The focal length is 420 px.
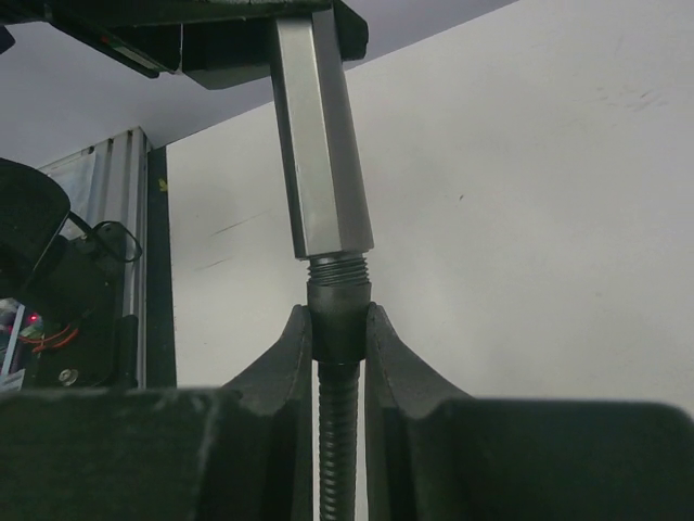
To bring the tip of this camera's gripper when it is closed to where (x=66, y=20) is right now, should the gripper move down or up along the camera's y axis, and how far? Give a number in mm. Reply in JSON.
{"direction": "up", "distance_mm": 101}

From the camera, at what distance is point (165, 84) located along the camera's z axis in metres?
0.584

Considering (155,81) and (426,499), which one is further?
(155,81)

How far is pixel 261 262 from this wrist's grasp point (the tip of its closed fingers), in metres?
0.243

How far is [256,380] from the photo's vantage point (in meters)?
0.084

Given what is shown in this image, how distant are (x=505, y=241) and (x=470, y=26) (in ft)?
1.256

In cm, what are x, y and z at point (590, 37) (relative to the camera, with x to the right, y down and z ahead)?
(27.6, -26.0, 47.7)

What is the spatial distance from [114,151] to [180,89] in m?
0.126

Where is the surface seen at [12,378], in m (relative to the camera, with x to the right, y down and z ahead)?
(-0.290, 0.097, 0.362)

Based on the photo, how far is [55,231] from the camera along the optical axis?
324 millimetres

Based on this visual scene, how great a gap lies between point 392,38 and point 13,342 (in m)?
0.609

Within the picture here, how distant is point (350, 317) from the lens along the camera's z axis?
0.131 metres

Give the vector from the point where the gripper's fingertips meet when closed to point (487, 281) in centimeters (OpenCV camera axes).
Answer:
(10.4, -0.6, 16.1)

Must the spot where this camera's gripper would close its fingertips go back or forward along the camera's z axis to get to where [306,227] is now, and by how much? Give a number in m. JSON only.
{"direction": "back", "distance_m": 0.018}

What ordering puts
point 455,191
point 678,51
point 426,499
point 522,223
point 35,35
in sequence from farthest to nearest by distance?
point 35,35 → point 678,51 → point 455,191 → point 522,223 → point 426,499

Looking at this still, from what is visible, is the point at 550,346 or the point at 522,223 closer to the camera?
the point at 550,346

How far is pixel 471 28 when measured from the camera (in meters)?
0.557

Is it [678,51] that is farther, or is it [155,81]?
[155,81]

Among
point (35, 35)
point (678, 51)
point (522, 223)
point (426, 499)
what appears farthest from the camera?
point (35, 35)

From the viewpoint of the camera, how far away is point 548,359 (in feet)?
0.870

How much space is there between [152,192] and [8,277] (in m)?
0.236

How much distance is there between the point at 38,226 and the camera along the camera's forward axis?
1.001 ft

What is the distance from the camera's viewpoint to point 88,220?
1.584 ft

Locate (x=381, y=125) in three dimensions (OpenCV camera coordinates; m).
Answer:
(0.036, -0.155, 0.465)

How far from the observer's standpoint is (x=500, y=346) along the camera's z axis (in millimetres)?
278

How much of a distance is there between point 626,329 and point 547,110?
24.5 cm

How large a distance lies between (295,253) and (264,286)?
235 millimetres
